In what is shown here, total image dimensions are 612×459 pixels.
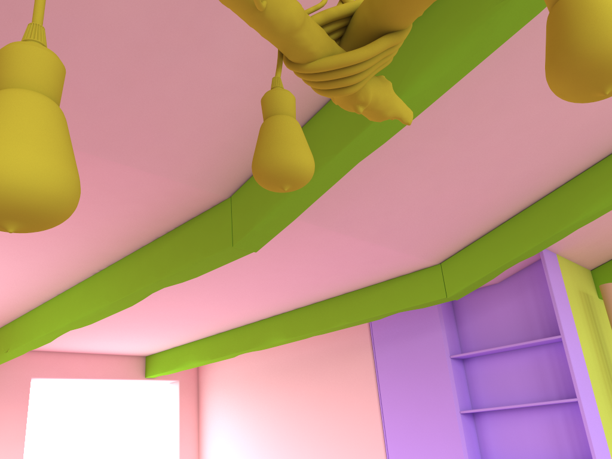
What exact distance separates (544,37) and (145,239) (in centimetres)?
232

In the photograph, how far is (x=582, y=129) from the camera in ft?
9.99

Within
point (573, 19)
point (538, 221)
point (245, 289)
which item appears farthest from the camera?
point (245, 289)

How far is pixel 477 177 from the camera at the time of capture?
3.18 m

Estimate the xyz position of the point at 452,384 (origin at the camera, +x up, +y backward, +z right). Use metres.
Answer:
(-1.30, -4.64, 1.28)

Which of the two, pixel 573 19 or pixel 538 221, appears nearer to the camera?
pixel 573 19

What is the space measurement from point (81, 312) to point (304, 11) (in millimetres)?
3302

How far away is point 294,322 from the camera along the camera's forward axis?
5049 millimetres

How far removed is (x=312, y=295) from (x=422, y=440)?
1.63 metres

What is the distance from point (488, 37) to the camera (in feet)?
6.18

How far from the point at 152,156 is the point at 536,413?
3.73 m

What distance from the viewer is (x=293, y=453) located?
5.78m

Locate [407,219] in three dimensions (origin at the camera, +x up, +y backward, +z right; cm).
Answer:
(11, -337, 64)

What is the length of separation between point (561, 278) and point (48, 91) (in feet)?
15.3

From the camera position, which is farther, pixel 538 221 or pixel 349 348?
pixel 349 348

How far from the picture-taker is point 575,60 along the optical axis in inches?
21.9

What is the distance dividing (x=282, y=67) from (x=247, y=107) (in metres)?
0.23

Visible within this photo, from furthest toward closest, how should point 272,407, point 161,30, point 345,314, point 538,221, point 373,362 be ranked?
point 272,407 > point 373,362 > point 345,314 > point 538,221 > point 161,30

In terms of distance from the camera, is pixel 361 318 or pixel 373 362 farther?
pixel 373 362

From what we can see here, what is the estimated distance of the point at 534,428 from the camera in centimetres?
433

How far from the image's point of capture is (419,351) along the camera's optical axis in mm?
4922

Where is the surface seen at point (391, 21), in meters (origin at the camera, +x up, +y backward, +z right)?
(0.37, -0.92, 0.15)

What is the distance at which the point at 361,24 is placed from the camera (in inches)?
37.8
